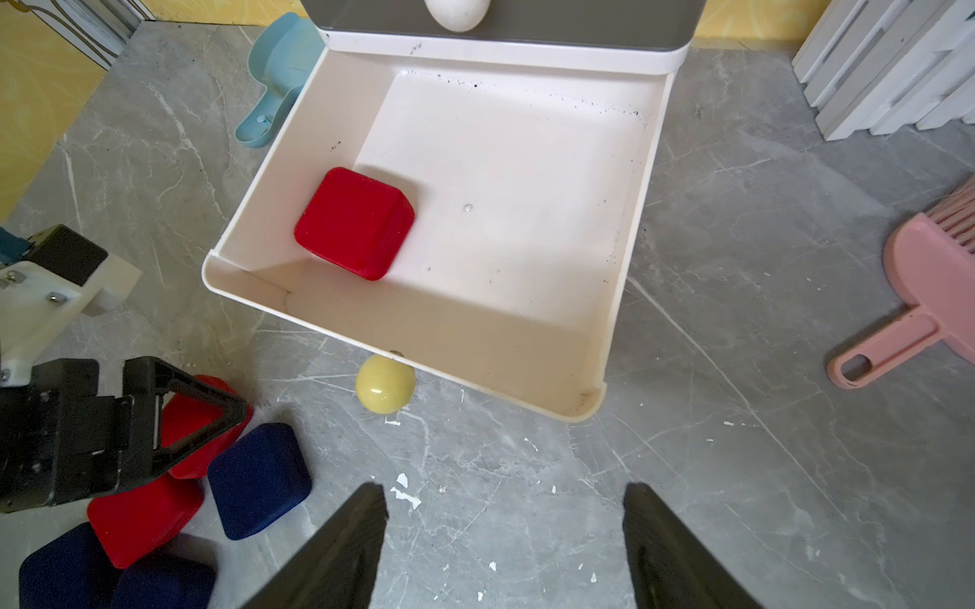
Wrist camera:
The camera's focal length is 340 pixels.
Relative to where the hand is now, is the pale yellow knob seen at (387, 379) left or right?
Left, I think.
How far is it, along the gripper's heading, from the fingertips to the pale yellow knob seen at (387, 379)?
That'd be 2.8 inches.
